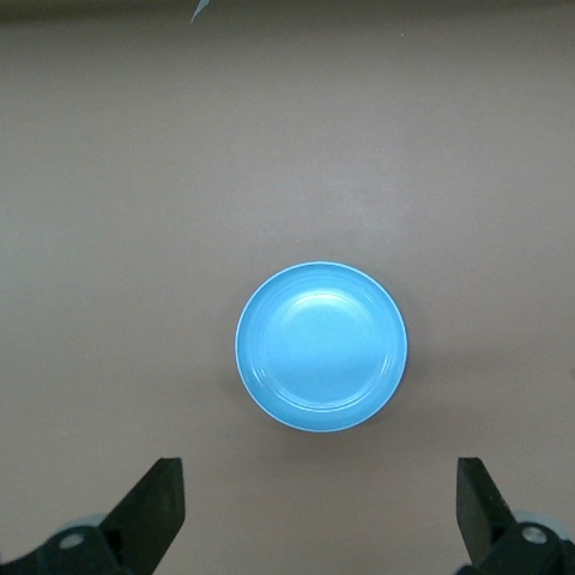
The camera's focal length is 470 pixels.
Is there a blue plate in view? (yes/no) Yes.
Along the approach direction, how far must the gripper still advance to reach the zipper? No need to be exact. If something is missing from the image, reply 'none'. none
